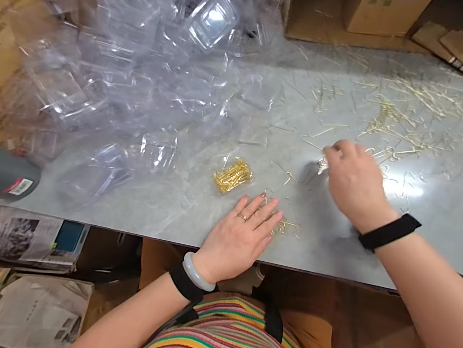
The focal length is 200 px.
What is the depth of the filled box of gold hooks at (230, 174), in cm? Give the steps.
Edges: (215, 183), (249, 166)
True span ≈ 7.4 cm
Span in pixels = √((249 − 215)² + (183 − 166)²) = 38 px
Depth = focal length × true span / span in pixels = 200 × 7.4 / 38 = 38.9 cm
